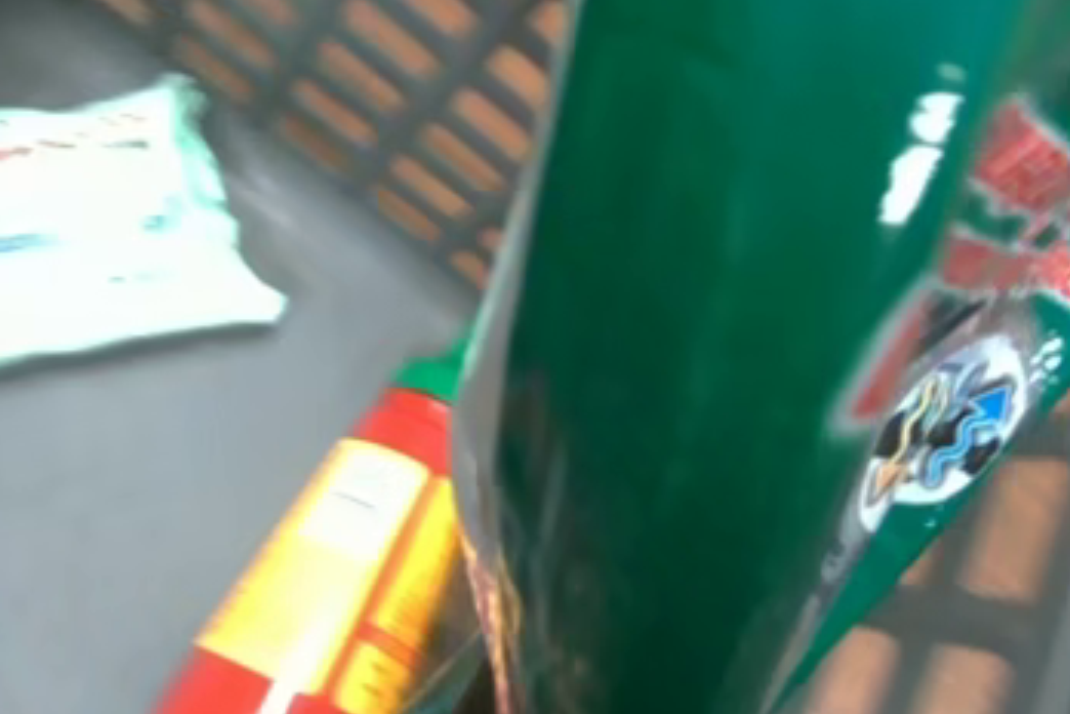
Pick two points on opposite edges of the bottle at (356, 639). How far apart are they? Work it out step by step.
Actual size ≈ 5.6 cm
Opposite edges: (253, 564), (417, 683)
Size in the image = √((417 - 253)² + (683 - 564)²) = 203 px
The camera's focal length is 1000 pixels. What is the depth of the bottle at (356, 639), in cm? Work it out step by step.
Depth = focal length × actual size / size in the image = 1000 × 5.6 / 203 = 27.6 cm
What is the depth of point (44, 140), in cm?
26.3
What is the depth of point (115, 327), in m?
0.274
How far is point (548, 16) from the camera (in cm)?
22.1
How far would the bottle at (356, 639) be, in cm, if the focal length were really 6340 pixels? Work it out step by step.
Depth = focal length × actual size / size in the image = 6340 × 5.6 / 203 = 174.9 cm
